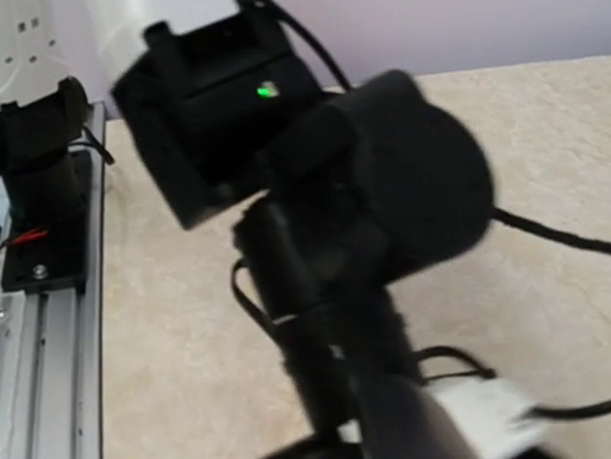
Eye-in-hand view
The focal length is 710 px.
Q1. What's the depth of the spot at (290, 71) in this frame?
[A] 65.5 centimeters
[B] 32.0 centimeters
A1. B

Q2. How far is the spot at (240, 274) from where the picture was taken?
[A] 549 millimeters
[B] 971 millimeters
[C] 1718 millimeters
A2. A

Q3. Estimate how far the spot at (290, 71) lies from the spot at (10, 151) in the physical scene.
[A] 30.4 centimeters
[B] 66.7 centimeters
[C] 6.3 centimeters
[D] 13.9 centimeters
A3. A

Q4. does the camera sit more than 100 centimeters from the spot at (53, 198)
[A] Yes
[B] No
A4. B

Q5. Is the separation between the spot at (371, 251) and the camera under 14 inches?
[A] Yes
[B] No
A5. A

